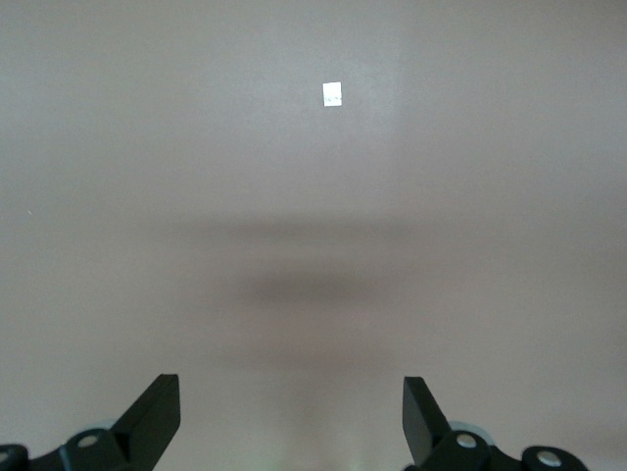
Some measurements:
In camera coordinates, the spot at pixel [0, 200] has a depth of 0.56 m.
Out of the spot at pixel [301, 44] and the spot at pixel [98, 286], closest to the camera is the spot at pixel [301, 44].
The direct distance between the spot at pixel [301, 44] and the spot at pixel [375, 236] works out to 0.29 m.
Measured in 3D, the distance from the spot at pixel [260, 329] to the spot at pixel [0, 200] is 0.43 m.
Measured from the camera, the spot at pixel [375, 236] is 0.57 m away.
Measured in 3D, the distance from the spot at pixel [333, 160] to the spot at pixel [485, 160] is 0.22 m.
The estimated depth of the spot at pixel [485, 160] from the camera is 0.54 m.
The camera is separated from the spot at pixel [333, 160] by 0.54 m.
